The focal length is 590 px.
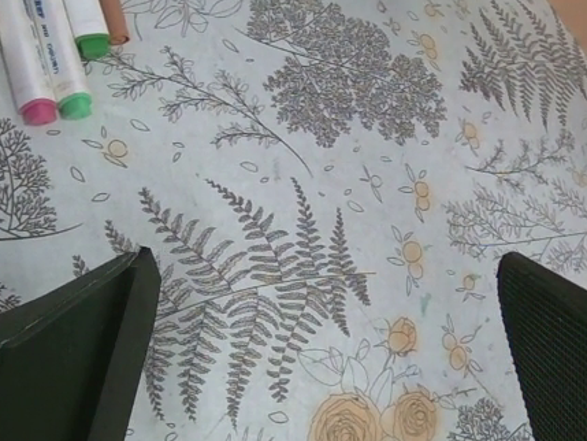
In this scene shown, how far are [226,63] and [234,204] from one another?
0.068 m

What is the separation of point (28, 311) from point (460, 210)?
26.8 cm

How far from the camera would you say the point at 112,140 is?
9.46 inches

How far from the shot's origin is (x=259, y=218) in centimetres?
26.7

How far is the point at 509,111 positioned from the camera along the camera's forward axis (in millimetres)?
376

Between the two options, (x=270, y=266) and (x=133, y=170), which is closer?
(x=133, y=170)

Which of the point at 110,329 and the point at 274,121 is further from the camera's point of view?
the point at 274,121

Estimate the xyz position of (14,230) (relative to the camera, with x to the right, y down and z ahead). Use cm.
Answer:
(-9.9, 0.3, 21.6)

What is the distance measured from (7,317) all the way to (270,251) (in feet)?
0.553

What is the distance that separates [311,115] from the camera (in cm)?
29.3

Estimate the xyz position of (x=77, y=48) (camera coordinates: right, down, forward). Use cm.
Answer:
(-8.4, -6.7, 23.0)

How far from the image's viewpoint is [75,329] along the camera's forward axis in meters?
0.107

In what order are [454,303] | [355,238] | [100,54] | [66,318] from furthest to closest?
1. [454,303]
2. [355,238]
3. [100,54]
4. [66,318]

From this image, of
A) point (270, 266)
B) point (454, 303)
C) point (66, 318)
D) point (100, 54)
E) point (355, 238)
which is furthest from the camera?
point (454, 303)

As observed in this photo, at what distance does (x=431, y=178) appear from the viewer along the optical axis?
32.6 cm

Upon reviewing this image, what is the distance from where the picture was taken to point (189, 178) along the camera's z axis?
0.253m

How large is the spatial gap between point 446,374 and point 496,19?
241 millimetres

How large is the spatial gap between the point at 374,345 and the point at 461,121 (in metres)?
0.151

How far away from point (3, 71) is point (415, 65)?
0.712 feet

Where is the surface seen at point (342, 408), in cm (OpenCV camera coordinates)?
(2.3, 8.4, 26.9)

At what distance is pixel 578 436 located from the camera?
0.325ft

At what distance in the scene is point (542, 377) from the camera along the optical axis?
0.115 metres

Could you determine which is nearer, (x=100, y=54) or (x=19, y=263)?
(x=19, y=263)
